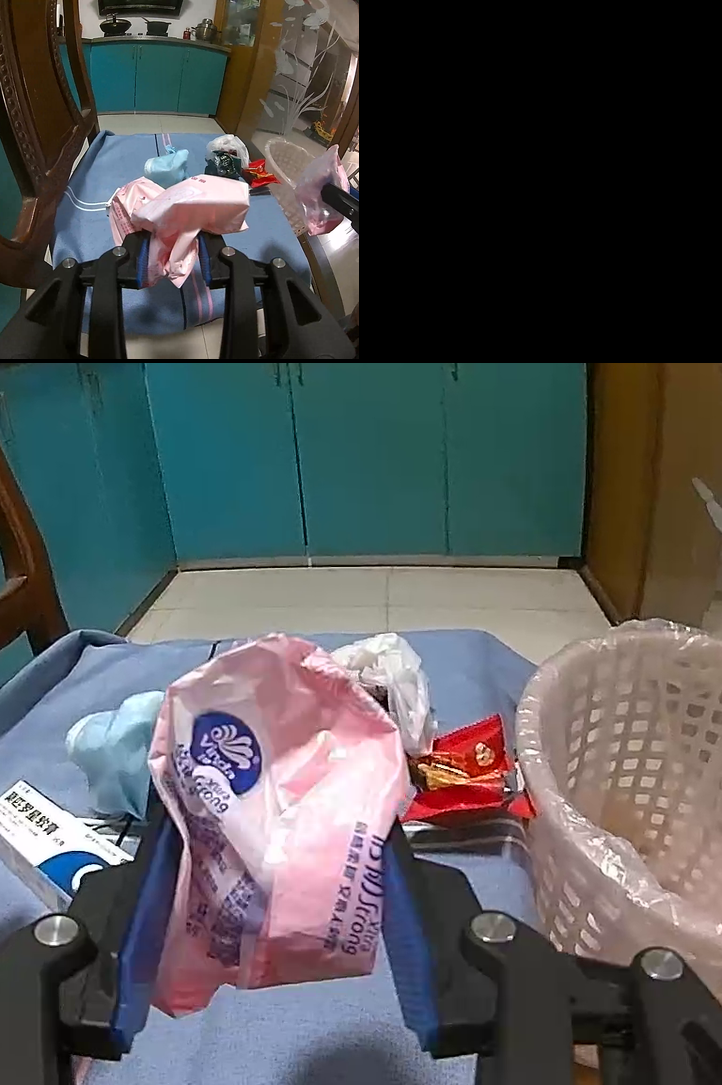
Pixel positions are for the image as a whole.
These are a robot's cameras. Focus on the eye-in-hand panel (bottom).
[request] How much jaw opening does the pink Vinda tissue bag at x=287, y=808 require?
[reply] Looks like 4.0cm.
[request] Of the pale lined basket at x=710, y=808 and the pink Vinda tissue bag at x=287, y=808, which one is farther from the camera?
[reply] Farther: the pale lined basket
